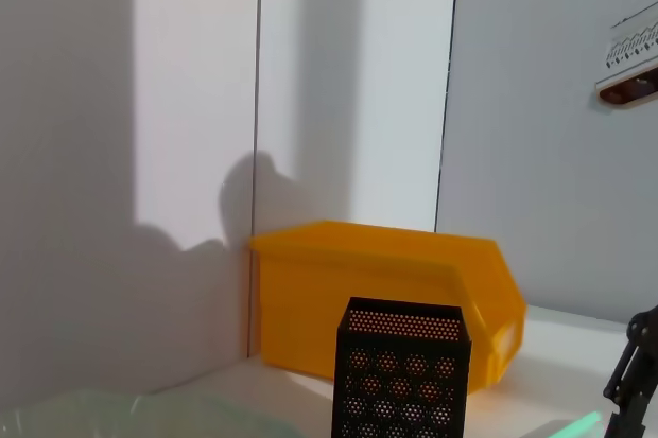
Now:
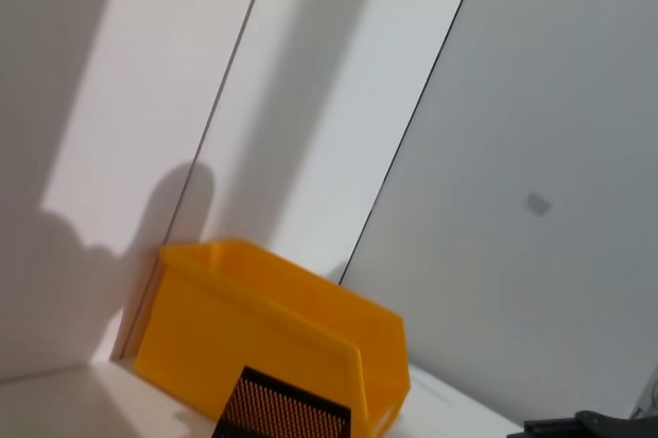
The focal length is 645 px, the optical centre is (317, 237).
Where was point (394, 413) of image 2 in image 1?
[517, 335]
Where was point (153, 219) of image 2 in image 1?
[235, 215]
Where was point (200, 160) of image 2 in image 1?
[260, 152]
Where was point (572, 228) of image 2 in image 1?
[644, 116]
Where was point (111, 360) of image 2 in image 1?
[240, 360]
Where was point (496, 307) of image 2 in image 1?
[594, 220]
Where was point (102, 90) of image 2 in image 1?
[155, 104]
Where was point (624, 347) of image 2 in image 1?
out of view
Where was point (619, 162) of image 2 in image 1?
out of view
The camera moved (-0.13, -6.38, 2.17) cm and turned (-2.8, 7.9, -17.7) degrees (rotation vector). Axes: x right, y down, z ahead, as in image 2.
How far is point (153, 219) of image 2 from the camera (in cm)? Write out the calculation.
In image 1: (235, 215)
Lens distortion: small
Corrected for the turn = (235, 215) rotated by (2.8, -7.9, 17.7) degrees = (159, 144)
Disparity in y = 144 − 219 = -75 px
Pixels from centre = 144 − 237 = -93 px
Depth = (focal length × move down − pixels from centre × move ahead) / disparity = (645 × (-6.38) − (-93) × 2.17) / (-75) = (-4115.1 − (-201.81)) / (-75) = -3913.29 / (-75) = 52.2 cm
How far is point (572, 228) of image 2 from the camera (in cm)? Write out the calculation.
In image 1: (644, 116)
Lens distortion: small
Corrected for the turn = (644, 116) rotated by (2.8, -7.9, 17.7) degrees = (566, 179)
Disparity in y = 179 − 228 = -49 px
Pixels from centre = 179 − 237 = -58 px
Depth = (focal length × move down − pixels from centre × move ahead) / disparity = (645 × (-6.38) − (-58) × 2.17) / (-49) = (-4115.1 − (-125.86)) / (-49) = -3989.24 / (-49) = 81.4 cm
